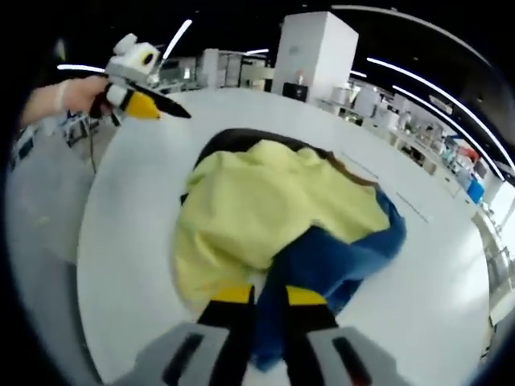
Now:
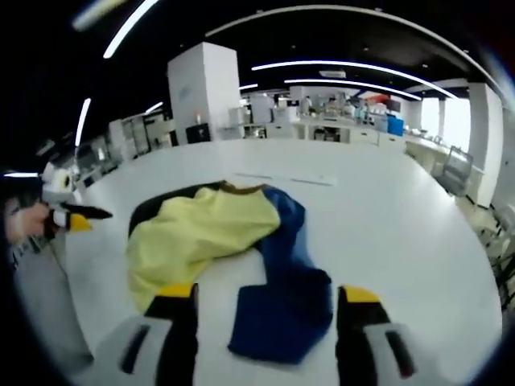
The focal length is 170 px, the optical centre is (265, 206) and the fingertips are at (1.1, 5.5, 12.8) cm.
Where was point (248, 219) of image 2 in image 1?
[353, 212]
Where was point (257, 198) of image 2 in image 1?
[368, 195]
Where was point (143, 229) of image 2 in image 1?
[225, 163]
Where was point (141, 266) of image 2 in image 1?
[210, 221]
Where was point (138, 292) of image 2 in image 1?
[188, 259]
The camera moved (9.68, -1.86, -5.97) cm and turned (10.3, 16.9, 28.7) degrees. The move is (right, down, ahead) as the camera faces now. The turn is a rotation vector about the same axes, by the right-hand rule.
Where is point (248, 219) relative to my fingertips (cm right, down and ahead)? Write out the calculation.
Same point in image 1: (353, 212)
Lens distortion: too large to triangulate
Depth ~ 29.5 cm
Right of the camera = (x - centre x) * depth / focal length = (248 - 265) * 29.5 / 170 = -3.0 cm
Down from the camera = (y - centre y) * depth / focal length = (219 - 206) * 29.5 / 170 = 2.3 cm
From the fingertips = (right, down, depth) - fingertips = (-3.0, 2.3, 29.5) - (1.1, 5.5, 12.8) = (-4.1, -3.2, 16.7) cm
Between the fingers? no
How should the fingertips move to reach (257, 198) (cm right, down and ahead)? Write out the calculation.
Same point in image 1: (368, 195)
Lens distortion: too large to triangulate
Depth ~ 36.5 cm
Right of the camera ~ -1.5 cm
Down from the camera ~ -1.7 cm
From the fingertips = (right, down, depth) - fingertips = (-1.5, -1.7, 36.5) - (1.1, 5.5, 12.8) = (-2.6, -7.2, 23.7) cm
Between the fingers? no
